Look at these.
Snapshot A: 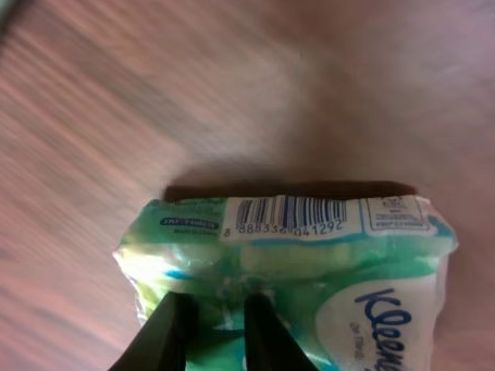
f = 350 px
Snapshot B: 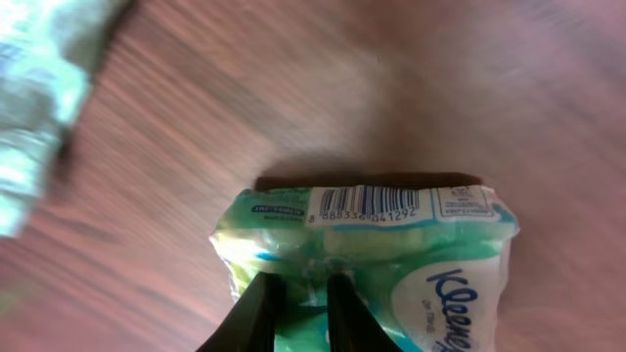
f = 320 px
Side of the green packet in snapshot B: right.
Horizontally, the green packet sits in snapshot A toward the right.
